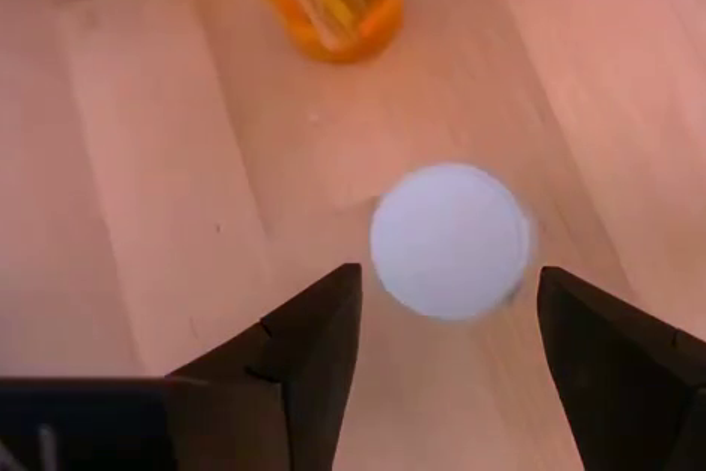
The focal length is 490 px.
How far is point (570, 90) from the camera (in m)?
0.146
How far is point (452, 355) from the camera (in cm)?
13.7
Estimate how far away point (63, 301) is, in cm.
14.8
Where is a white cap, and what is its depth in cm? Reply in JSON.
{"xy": [452, 241], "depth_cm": 8.3}
